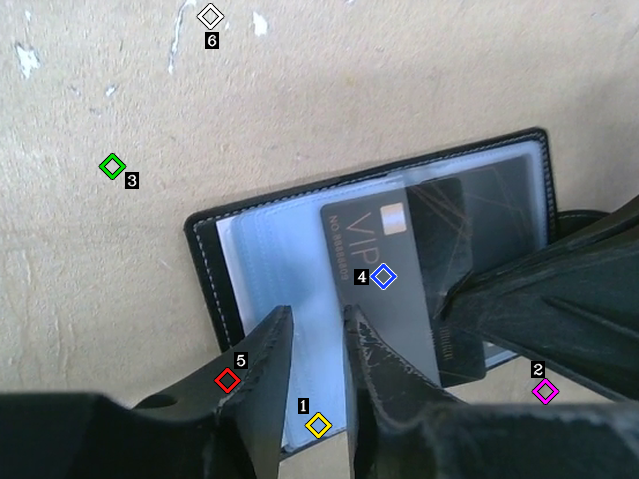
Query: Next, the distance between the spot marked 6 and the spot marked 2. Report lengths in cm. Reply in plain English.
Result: The estimated distance from the spot marked 2 to the spot marked 6 is 22.9 centimeters.
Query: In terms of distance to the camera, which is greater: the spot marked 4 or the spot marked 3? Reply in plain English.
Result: Between the spot marked 4 and the spot marked 3, the object deeper in the scene is the spot marked 4.
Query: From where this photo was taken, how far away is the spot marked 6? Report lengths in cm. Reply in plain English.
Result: The spot marked 6 sits 14.9 centimeters from the camera.
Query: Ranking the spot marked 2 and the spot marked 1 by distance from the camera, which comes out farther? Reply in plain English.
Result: Between the spot marked 2 and the spot marked 1, the object deeper in the scene is the spot marked 2.
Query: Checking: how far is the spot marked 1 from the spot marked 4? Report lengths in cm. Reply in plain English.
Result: The vector from the spot marked 1 to the spot marked 4 has a length of 6.5 centimeters.
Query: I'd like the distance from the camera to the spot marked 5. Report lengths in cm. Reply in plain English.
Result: From where the picture was taken, the spot marked 5 is about 8.4 centimeters away.
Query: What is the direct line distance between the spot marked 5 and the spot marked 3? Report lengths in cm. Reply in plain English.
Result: A straight line from the spot marked 5 to the spot marked 3 would be 9.4 centimeters long.
